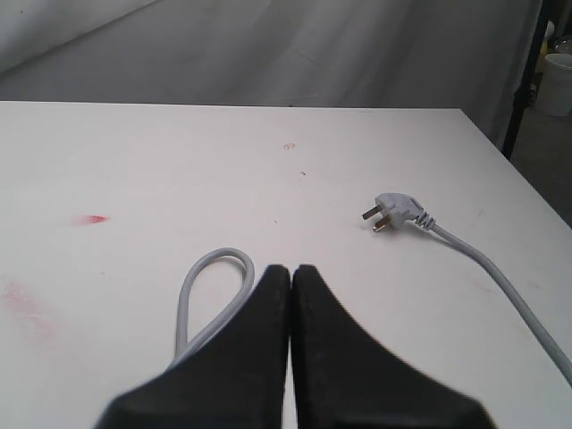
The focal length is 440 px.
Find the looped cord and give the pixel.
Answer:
(211, 285)

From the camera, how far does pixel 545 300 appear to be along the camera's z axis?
1.197ft

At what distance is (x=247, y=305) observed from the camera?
0.093m

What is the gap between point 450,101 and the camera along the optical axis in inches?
38.60

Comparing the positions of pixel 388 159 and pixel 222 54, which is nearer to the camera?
pixel 388 159

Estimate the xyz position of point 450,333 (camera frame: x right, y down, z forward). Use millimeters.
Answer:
(124, 104, 333)

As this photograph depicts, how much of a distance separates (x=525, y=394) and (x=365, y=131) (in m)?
0.398

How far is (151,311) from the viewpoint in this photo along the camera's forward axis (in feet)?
1.112

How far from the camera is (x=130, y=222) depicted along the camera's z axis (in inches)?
16.84

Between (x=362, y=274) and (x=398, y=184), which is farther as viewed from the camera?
(x=398, y=184)

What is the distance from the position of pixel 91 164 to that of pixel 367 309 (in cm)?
35.6

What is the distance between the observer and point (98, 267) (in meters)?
0.376

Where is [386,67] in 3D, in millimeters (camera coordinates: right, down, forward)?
(213, -270, 932)

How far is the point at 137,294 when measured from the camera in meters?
0.353

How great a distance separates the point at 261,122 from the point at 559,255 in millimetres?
394

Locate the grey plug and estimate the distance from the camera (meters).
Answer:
(392, 210), 0.412 meters

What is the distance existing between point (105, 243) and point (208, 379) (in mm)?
372

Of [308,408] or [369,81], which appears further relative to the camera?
[369,81]

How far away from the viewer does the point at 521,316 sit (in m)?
0.350
